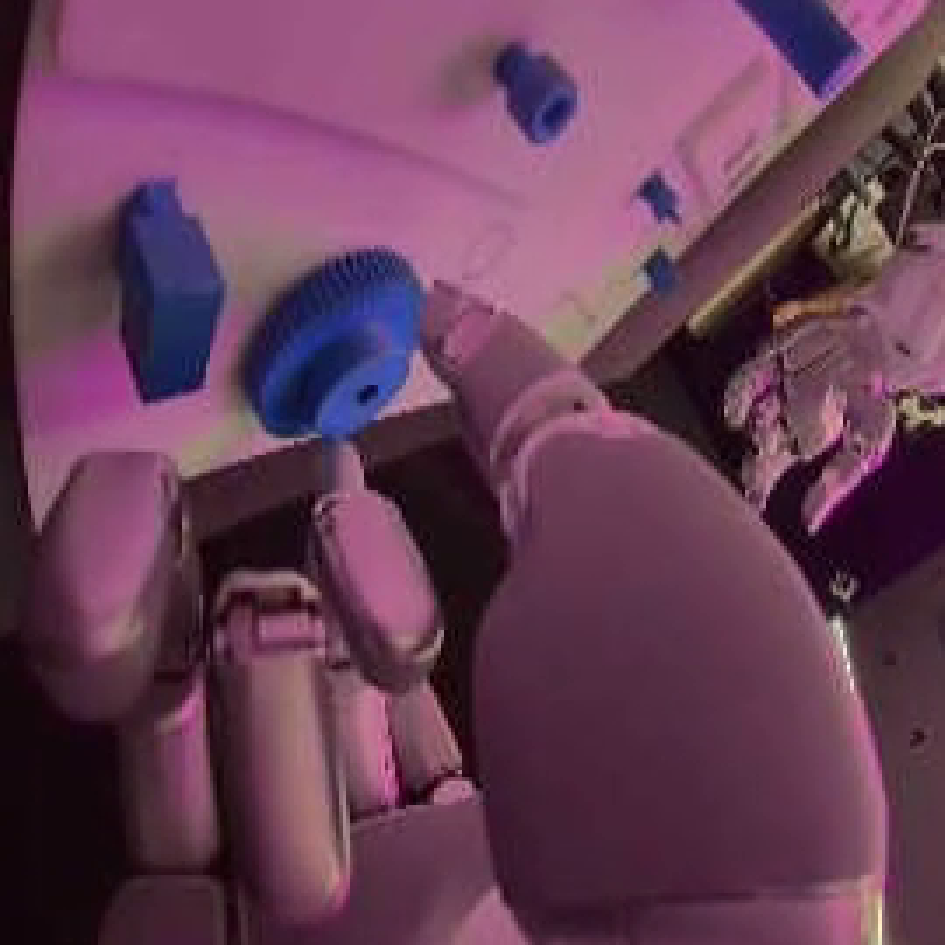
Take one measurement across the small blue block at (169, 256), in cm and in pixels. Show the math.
True span: about 3.1 cm
Endpoints: (165, 179), (178, 396)
Span in pixels = sqrt((178 - 165)^2 + (396 - 179)^2) = 217 px
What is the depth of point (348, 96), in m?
0.07
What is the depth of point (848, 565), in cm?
232.8
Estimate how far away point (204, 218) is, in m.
0.07
